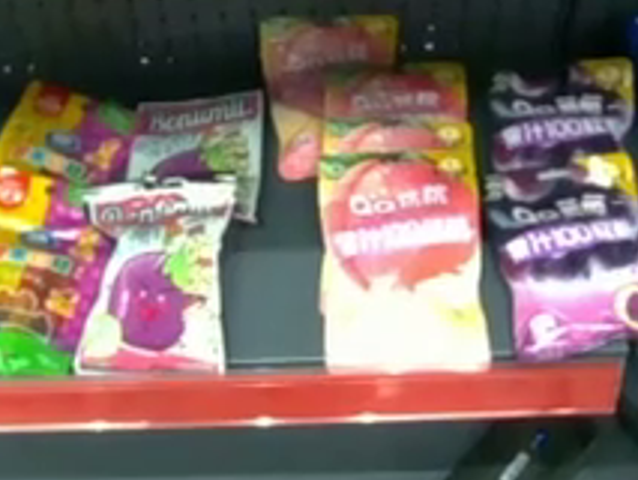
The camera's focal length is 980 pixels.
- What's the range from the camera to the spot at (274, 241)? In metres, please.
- Estimated at 0.741 metres.
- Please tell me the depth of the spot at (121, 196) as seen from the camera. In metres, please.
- Roughly 0.728 metres from the viewpoint.
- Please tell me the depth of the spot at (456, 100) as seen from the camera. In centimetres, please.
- About 78.3 centimetres from the camera.
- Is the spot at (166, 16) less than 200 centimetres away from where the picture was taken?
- Yes
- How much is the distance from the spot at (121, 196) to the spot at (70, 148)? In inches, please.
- Around 2.9 inches, point to point.
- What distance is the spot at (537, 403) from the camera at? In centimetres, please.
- About 69.2 centimetres from the camera.
